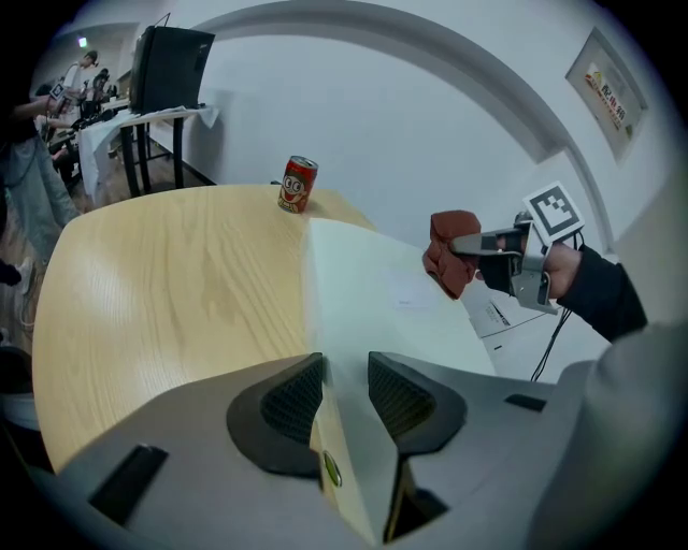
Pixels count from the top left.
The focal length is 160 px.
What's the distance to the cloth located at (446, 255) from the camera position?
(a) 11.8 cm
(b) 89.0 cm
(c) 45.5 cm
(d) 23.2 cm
d
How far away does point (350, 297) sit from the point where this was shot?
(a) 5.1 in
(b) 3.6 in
a
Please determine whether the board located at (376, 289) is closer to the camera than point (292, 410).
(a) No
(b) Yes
a
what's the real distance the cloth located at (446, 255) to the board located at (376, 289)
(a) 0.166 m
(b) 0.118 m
a
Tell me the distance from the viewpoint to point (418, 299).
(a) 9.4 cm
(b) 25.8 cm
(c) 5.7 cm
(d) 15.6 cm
d
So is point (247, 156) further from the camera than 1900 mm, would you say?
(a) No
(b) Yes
a
